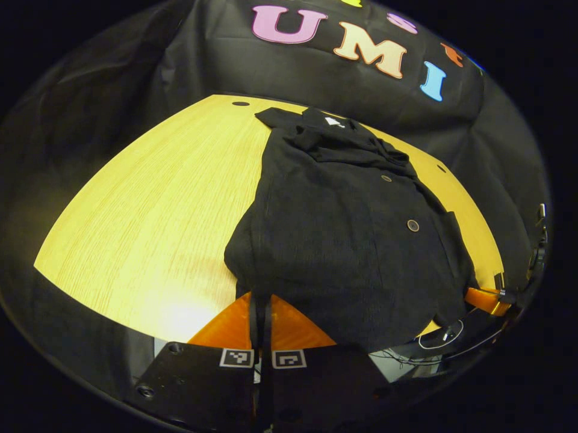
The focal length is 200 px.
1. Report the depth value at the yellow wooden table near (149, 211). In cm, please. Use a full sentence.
The yellow wooden table near (149, 211) sits 16.0 centimeters from the camera.
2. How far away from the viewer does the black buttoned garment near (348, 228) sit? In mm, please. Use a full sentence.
The estimated depth of the black buttoned garment near (348, 228) from the camera is 207 millimeters.
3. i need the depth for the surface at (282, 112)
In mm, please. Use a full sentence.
The camera sees the surface at (282, 112) at a depth of 415 millimeters.
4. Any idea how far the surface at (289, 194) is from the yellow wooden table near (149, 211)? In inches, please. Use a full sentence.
A string stretched from the surface at (289, 194) to the yellow wooden table near (149, 211) would measure 6.3 inches.
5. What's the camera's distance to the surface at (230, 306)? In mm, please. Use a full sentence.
From where the picture was taken, the surface at (230, 306) is about 109 millimeters away.
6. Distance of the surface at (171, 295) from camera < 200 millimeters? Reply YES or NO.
YES
